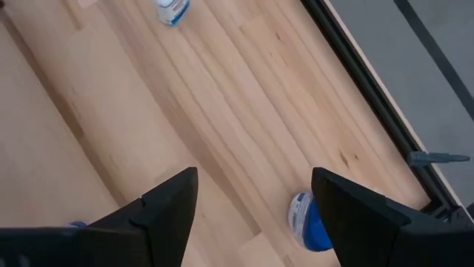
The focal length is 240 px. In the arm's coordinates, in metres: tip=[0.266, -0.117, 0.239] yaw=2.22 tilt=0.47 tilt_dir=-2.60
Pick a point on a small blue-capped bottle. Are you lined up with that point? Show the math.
Small blue-capped bottle: pixel (305, 222)
Where the gripper would land: (233, 165)
Error right in the picture ≈ 0.083 m
Error up in the picture ≈ -0.066 m
Picture right, in the arm's axes = (cos(yaw), sin(yaw)) = (cos(2.22), sin(2.22)) = (-0.605, 0.797)
Picture up, in the arm's axes = (-sin(yaw), cos(yaw)) = (-0.797, -0.605)
Move = error right × picture right + error up × picture up = 0.083 × (-0.605, 0.797) + (-0.066) × (-0.797, -0.605) = (0.002, 0.106) m
Target = tip + move = (0.266, -0.117) + (0.002, 0.106) = (0.268, -0.011) m
Length of the move = √(0.002² + 0.106²) = 0.106 m
Lined up (within 0.02 m)? 0.106 ≥ 0.02, so no
